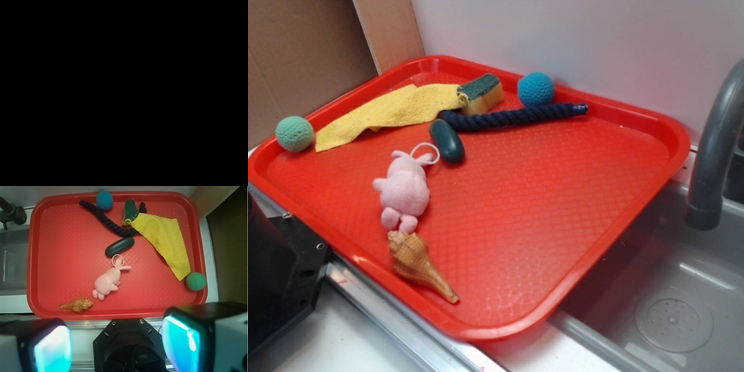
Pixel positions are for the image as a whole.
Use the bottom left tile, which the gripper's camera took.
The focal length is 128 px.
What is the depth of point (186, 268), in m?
0.311
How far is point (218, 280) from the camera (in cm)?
31.6
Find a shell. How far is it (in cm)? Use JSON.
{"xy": [78, 305], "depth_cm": 28.8}
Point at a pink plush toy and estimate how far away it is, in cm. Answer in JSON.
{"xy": [109, 280], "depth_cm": 29.4}
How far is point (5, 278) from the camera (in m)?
0.329
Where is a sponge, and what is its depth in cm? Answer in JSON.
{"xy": [130, 211], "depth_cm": 31.2}
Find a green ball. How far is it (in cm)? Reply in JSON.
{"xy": [195, 281], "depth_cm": 28.6}
